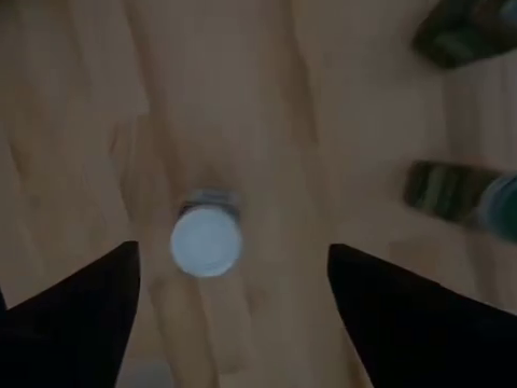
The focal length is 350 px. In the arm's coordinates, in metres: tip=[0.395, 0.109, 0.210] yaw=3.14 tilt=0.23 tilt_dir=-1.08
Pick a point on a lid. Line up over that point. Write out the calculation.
Lid: at (206, 235)
Going straight down, the gripper lands at: (244, 178)
Error right in the picture: about -0.023 m
Error up in the picture: about -0.024 m
Picture right, in the arm's axes = (cos(yaw), sin(yaw)) = (cos(3.14), sin(3.14)) = (-1.000, 0.002)
Picture up, in the arm's axes = (-sin(yaw), cos(yaw)) = (-0.002, -1.000)
Move = error right * picture right + error up * picture up = -0.023 * (-1.000, 0.002) + (-0.024) * (-0.002, -1.000) = (0.023, 0.024) m
Goal = tip + move = (0.395, 0.109) + (0.023, 0.024) = (0.418, 0.133) m
Length of the move = sqrt(0.023^2 + 0.024^2) = 0.033 m
Lined up before moving (within 0.02 m)? 0.033 >= 0.02, so no
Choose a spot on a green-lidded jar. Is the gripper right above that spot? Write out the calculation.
Green-lidded jar: at (483, 198)
Going straight down, the gripper lands at: (244, 178)
Error right in the picture: about 0.150 m
Error up in the picture: about -0.002 m
Picture right, in the arm's axes = (cos(yaw), sin(yaw)) = (cos(3.14), sin(3.14)) = (-1.000, 0.002)
Picture up, in the arm's axes = (-sin(yaw), cos(yaw)) = (-0.002, -1.000)
Move = error right * picture right + error up * picture up = 0.150 * (-1.000, 0.002) + (-0.002) * (-0.002, -1.000) = (-0.150, 0.002) m
Goal = tip + move = (0.395, 0.109) + (-0.150, 0.002) = (0.245, 0.111) m
Length of the move = sqrt((-0.150)^2 + 0.002^2) = 0.150 m
Lined up (within 0.02 m)? 0.150 >= 0.02, so no
